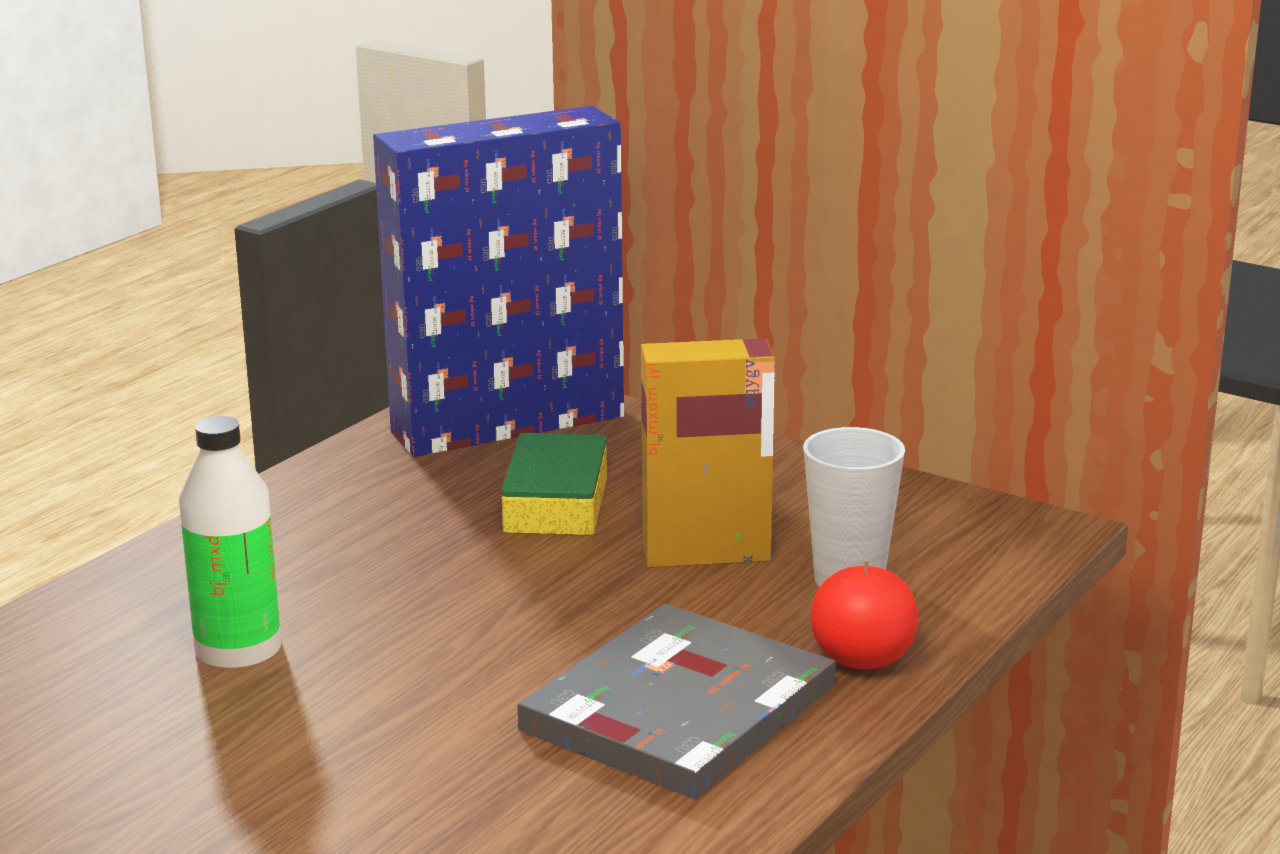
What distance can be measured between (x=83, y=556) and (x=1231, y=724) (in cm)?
169.8

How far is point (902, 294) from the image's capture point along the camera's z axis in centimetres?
192.0

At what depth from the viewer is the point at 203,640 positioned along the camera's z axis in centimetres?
151.3

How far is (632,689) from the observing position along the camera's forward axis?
144.1cm

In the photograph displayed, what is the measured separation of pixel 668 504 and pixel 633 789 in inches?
12.25

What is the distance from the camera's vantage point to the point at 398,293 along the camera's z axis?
1.79m

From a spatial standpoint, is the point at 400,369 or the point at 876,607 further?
the point at 400,369

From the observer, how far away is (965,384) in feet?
6.28

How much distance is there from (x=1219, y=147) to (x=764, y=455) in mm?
449

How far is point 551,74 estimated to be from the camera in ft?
16.86

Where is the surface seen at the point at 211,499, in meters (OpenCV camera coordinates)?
(-0.293, 0.050, 1.466)

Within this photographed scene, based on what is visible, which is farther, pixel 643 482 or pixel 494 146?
pixel 494 146

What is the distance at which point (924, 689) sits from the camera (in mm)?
1480

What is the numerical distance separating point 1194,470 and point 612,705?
2.113 ft

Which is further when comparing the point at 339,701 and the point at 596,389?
the point at 596,389

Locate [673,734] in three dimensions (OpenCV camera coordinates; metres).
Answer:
(0.022, 0.199, 1.389)

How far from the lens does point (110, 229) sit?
4592 millimetres
